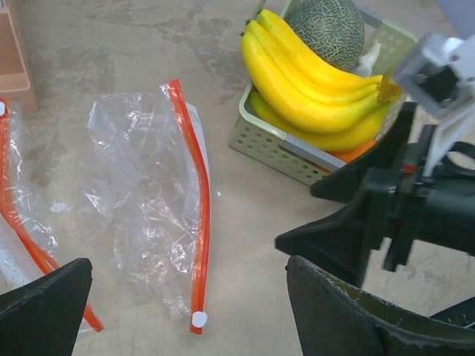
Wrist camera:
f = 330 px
I'd like the distance from the camera to the orange zipper at x=3, y=196. No need to be exact. 31 cm
My fingers vs the melon: how far apart, left to right? No need to be exact. 17 cm right
Left/right offset of the orange zipper at x=3, y=196 with respect to the end effector? No need to be exact. 18 cm left
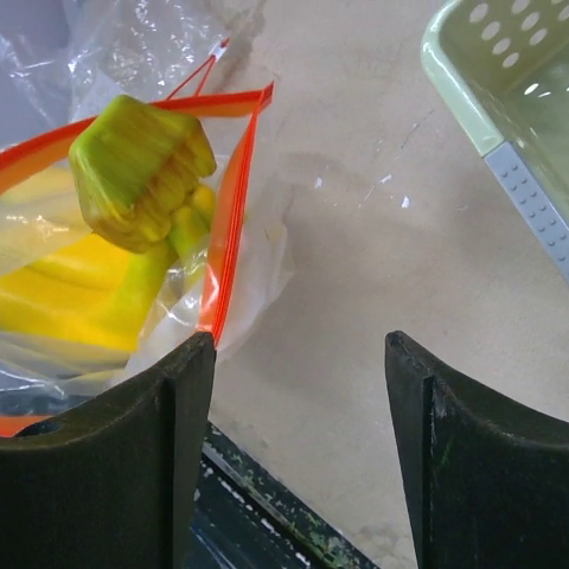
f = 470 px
I'd like the distance from the camera to the pale green basket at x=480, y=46. No need to be exact. 21 cm
My fingers vs the yellow-green stub: how far apart, left to right? No need to be exact. 6 cm left
Left/right offset of the pale green basket with respect to the end effector? No need to be exact. 8 cm right
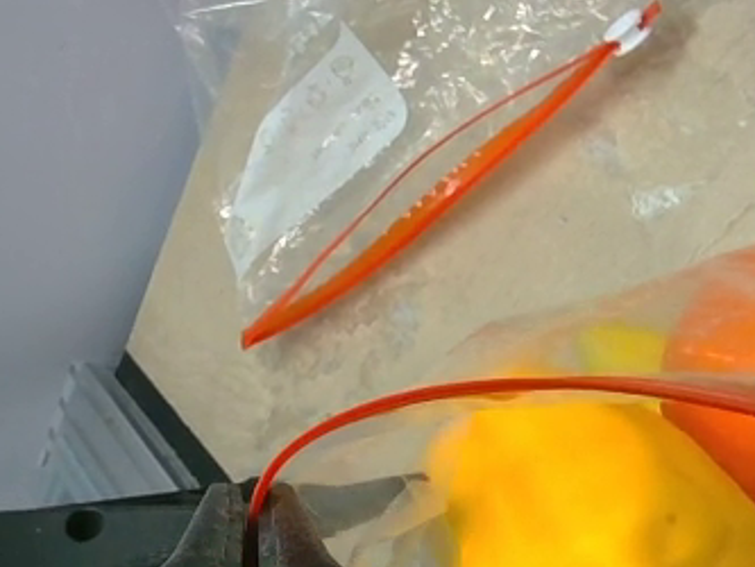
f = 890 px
I'd like the distance from the camera to the yellow bell pepper at x=590, y=513. No need to be exact. 18 cm
My fingers vs the yellow bell pepper at x=590, y=513: how far apart, left to right? No need to be exact. 7 cm right
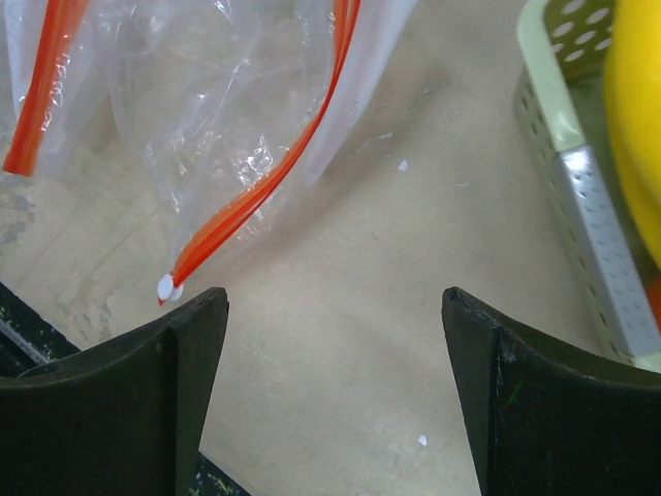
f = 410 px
I'd like the distance from the camera to the basket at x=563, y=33. No need to be exact. 18 cm
My fingers vs the bag at x=232, y=92: how far apart, left to right? No need to be exact. 7 cm left
